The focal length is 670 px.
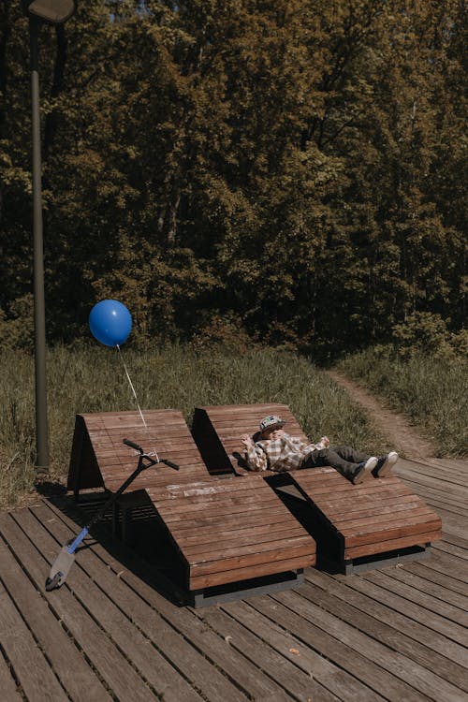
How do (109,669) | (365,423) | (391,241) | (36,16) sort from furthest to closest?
(391,241) → (365,423) → (36,16) → (109,669)

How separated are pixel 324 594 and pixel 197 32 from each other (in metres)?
16.6

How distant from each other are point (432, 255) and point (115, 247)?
27.2 feet

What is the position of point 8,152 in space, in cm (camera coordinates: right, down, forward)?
(-626, -553, 1859)

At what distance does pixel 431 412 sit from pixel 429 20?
17.1 meters

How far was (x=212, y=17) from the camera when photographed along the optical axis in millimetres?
17344

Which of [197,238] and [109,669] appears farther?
[197,238]

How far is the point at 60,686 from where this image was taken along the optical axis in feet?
11.0

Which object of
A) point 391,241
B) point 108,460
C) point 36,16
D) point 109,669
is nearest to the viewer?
point 109,669

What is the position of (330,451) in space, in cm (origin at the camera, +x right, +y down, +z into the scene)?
(83, 86, 571)

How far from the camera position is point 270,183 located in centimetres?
1792

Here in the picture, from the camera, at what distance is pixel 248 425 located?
6676 mm

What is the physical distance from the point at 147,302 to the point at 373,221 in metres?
6.11

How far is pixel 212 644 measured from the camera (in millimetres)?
3812

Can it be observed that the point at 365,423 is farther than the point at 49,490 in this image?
Yes

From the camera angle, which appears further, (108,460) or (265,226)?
(265,226)

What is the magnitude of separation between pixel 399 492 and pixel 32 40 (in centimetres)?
589

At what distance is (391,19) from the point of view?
2025cm

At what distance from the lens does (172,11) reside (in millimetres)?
17531

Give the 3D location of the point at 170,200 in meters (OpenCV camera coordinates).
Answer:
(-1.73, -4.12, 18.31)

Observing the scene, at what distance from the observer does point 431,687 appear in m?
3.37

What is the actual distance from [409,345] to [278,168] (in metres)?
6.28

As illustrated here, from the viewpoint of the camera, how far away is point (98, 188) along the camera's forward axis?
56.4 ft
